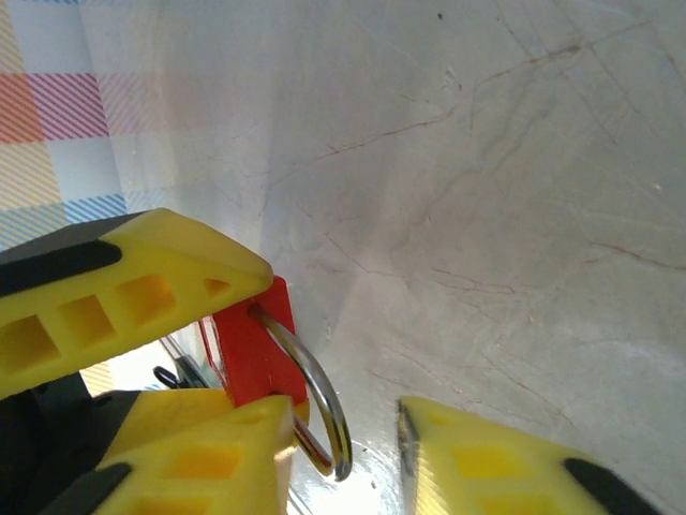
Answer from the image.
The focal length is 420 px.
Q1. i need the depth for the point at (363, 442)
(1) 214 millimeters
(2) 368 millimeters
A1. 1

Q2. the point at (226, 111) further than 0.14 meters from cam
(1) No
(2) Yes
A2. 2

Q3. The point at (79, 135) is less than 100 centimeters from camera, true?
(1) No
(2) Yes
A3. 2

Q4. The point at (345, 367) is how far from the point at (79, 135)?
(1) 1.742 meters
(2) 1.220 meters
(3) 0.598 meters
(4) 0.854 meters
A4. 3

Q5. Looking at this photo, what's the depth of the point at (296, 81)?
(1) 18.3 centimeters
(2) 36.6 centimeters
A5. 1

